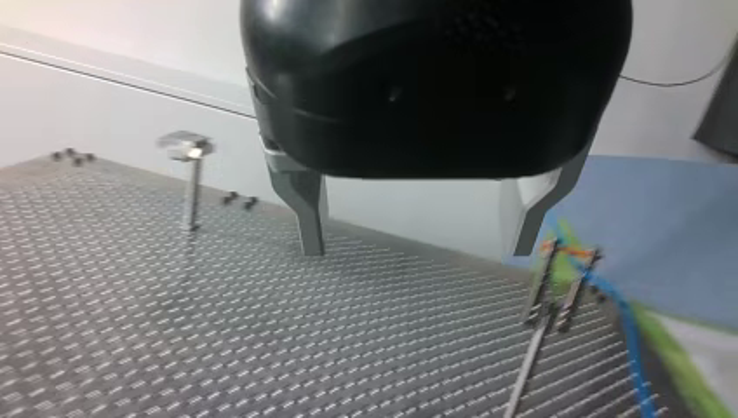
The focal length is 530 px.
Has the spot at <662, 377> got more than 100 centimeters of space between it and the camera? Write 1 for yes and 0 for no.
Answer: 0
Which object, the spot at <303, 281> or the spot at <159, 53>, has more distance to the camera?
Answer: the spot at <159, 53>
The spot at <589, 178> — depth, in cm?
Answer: roughly 112.5 centimeters
